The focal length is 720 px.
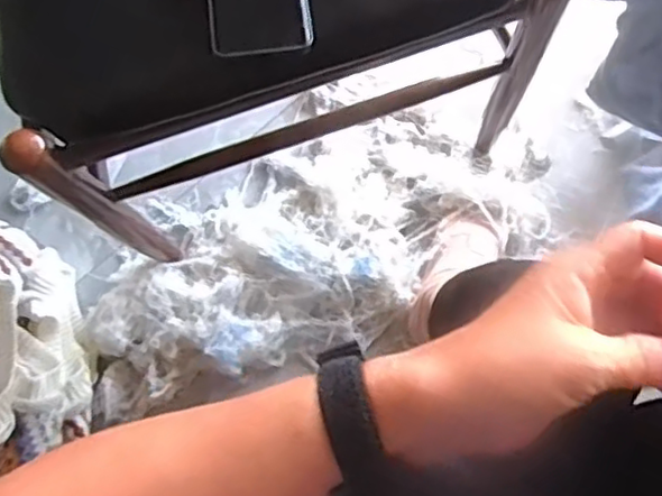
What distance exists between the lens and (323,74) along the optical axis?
0.566m

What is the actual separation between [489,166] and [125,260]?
1.587 feet

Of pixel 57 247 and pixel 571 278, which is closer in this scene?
pixel 571 278

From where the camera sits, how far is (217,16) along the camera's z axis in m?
0.533

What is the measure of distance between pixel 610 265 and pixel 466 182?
60.6 cm

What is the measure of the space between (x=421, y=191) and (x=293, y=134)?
10.28 inches

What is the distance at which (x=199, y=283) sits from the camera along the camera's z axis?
888mm

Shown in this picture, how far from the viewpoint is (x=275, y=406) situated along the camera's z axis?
1.050 feet

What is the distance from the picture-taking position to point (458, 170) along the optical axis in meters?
0.928

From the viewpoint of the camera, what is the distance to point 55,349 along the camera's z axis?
870 mm

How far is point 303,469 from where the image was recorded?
0.318m

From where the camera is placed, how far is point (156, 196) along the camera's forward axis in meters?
0.942

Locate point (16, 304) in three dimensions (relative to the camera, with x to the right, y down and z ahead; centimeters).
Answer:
(-34.3, 5.6, 83.2)

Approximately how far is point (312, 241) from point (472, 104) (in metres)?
0.279

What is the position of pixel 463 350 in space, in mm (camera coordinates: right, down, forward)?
(57, 42, 314)

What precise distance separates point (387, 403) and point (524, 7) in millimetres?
397

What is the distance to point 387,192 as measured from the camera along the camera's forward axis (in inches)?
36.33

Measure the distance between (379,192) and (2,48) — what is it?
0.481m

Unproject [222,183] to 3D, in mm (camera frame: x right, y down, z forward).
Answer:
(-140, -89, 952)
